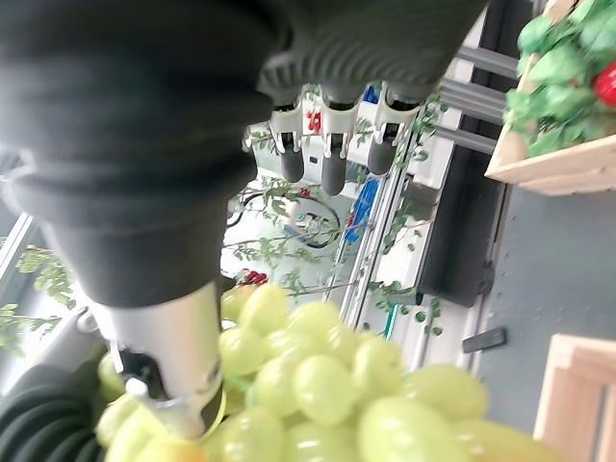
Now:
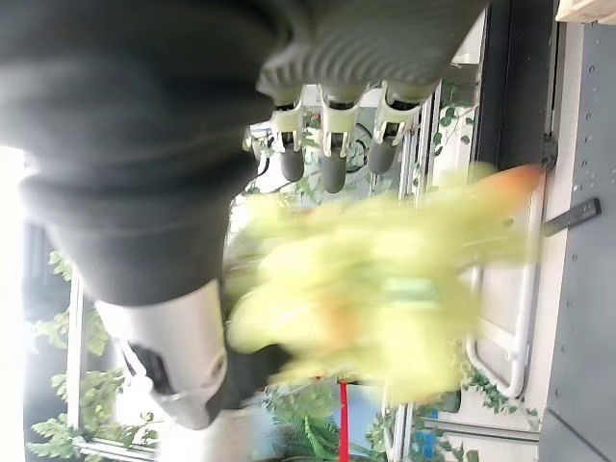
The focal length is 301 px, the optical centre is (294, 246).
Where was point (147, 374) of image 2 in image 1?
moved
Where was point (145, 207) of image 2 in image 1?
on the gripper
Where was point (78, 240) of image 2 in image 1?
on the gripper
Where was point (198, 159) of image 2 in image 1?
on the gripper
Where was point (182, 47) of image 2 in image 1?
on the gripper
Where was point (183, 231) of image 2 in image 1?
on the gripper
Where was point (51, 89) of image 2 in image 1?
on the gripper
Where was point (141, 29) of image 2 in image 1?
on the gripper
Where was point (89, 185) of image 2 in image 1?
on the gripper
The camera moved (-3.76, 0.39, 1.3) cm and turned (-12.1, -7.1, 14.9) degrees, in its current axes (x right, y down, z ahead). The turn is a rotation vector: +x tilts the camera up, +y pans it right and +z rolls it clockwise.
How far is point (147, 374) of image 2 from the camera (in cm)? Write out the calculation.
Same point in image 1: it moved, so can't triangulate
Depth by eye ≈ 9.8 cm
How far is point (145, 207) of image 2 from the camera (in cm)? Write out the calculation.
Same point in image 1: it moves with the camera, so can't triangulate
Depth by eye ≈ 6.0 cm
